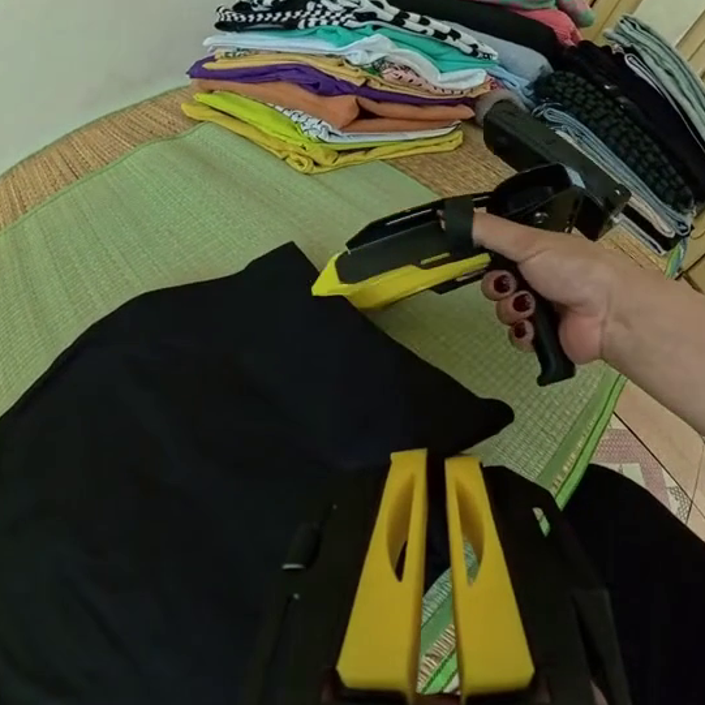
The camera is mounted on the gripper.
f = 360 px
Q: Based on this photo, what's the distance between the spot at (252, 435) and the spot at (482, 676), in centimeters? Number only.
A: 26.0
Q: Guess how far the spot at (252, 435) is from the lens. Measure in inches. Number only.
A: 11.1
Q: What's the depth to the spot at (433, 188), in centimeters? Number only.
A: 58.8
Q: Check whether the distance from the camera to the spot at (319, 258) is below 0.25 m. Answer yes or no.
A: No
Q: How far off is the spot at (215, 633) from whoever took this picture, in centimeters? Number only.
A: 19.4
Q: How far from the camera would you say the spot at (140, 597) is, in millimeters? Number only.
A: 204
